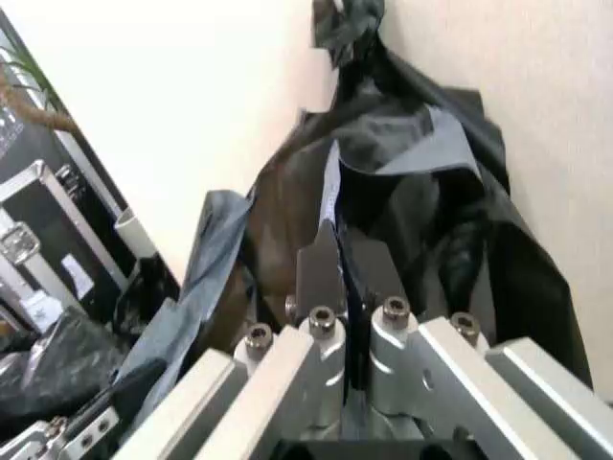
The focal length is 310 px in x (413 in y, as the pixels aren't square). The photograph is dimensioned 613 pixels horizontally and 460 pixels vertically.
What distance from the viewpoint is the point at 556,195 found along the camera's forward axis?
13.66 inches

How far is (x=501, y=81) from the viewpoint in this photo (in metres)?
0.322

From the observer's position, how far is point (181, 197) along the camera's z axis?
620 millimetres

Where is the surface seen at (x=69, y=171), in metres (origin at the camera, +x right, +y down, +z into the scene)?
(-0.859, -0.165, 1.129)

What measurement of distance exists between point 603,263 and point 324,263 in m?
0.417

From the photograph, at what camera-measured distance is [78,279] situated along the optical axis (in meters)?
0.988

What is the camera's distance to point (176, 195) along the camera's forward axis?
0.623 meters

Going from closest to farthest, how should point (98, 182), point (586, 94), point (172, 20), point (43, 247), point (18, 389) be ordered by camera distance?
1. point (586, 94)
2. point (172, 20)
3. point (18, 389)
4. point (43, 247)
5. point (98, 182)

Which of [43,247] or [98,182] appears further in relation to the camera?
[98,182]

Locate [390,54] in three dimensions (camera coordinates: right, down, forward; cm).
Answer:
(9.4, -14.3, 33.5)

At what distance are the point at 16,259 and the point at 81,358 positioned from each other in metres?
0.408

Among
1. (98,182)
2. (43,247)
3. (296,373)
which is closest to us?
(296,373)

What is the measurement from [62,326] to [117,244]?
391 millimetres

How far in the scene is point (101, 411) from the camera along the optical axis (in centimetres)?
19.9

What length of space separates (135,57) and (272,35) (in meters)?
0.259

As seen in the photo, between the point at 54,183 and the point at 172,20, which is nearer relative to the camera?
the point at 172,20

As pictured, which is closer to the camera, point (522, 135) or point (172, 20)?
point (522, 135)

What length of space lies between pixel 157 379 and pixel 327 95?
0.313 metres

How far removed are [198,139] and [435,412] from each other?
1.728ft

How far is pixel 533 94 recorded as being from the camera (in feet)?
1.036

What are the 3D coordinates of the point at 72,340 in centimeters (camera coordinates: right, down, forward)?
(-53.3, 18.9, 70.8)

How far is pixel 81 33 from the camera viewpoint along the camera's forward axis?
0.526m

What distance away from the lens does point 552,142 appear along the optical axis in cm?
32.6
